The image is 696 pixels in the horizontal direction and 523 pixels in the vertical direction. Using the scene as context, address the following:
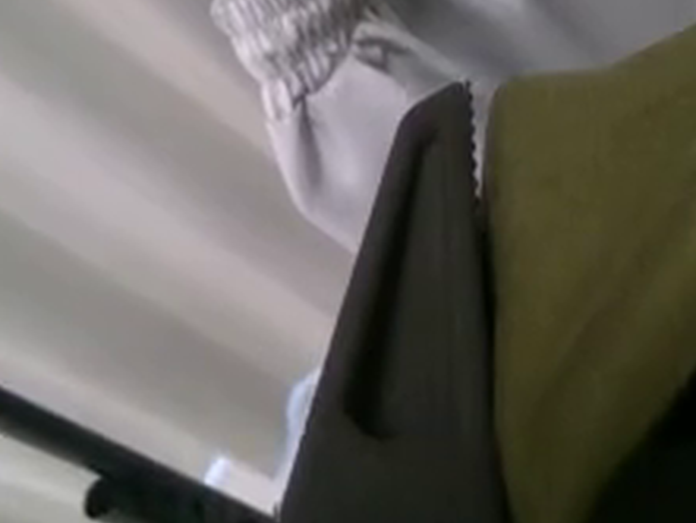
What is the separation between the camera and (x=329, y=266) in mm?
1405

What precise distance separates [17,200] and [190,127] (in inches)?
8.20

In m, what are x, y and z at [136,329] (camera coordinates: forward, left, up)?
(1.346, 0.270, -0.084)

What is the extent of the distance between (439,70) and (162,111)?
2.698 feet

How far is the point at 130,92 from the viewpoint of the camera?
1136 millimetres

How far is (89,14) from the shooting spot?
3.475 feet

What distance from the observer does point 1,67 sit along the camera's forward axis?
1.058 meters

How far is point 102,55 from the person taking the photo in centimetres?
109.3

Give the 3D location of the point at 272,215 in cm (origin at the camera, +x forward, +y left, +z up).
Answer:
(131.4, 9.6, 6.0)

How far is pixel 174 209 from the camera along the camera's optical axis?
4.128 feet

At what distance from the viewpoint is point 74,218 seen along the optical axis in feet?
3.962

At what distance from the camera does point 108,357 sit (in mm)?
1344

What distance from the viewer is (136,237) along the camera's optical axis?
4.131 feet

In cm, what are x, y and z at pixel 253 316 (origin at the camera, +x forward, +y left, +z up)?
(142.7, 12.8, -7.3)
